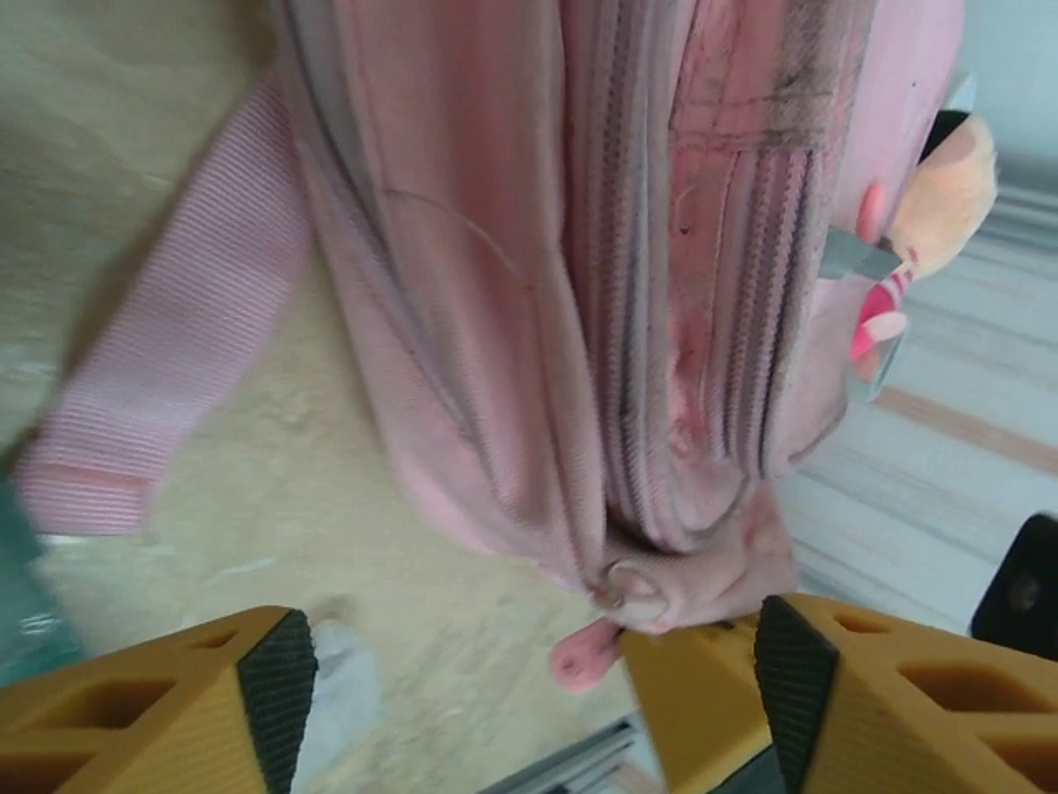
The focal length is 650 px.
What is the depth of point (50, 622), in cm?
12.9
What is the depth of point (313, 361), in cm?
15.9
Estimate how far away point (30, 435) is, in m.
0.116
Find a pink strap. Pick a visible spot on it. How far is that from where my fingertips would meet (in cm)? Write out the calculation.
Where the fingertips would meet: pixel (536, 637), depth: about 9.3 cm
Pink strap: pixel (182, 364), depth: about 13.3 cm
Ahead = object depth - fingertip depth = 13.3 - 9.3 = 4.0 cm
Right of the fingertips: about -7.2 cm
Down from the fingertips: about -4.1 cm
Straight-line distance = sqrt(ahead^2 + right^2 + down^2) = sqrt(4.0^2 + (-7.2)^2 + (-4.1)^2) = 9.2 cm
